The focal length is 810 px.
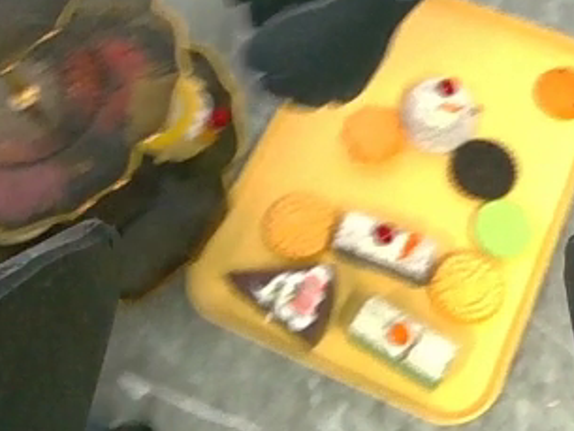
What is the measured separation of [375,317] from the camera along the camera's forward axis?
516 mm

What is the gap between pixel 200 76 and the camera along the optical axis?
598 mm

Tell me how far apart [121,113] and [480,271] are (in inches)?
10.03

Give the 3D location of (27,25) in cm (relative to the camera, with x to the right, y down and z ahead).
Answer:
(-11.6, -8.6, 37.3)

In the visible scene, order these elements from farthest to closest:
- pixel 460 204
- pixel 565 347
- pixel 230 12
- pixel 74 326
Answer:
pixel 230 12
pixel 460 204
pixel 565 347
pixel 74 326

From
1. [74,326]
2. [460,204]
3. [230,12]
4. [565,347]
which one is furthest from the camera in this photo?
[230,12]

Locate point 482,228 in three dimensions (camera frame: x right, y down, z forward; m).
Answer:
(0.137, 0.009, 0.560)

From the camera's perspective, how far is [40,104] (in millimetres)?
503

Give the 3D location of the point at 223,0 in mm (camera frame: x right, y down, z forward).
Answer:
(-51, -177, 663)

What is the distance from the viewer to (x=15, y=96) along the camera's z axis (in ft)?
1.657

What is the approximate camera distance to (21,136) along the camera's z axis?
0.494 meters

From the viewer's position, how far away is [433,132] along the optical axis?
0.574 m

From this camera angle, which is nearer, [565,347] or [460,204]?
[565,347]

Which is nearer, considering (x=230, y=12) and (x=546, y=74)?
(x=546, y=74)

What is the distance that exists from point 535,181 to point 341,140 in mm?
145

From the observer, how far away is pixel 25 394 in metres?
0.115

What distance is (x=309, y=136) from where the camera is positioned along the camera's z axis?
0.605 meters

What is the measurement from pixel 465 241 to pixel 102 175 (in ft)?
0.828

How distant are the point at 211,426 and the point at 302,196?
0.535 ft

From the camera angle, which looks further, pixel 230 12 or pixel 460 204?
pixel 230 12

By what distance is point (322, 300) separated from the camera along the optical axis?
0.527 metres

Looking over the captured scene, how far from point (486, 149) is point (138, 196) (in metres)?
0.253

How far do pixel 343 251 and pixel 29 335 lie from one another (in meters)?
0.434
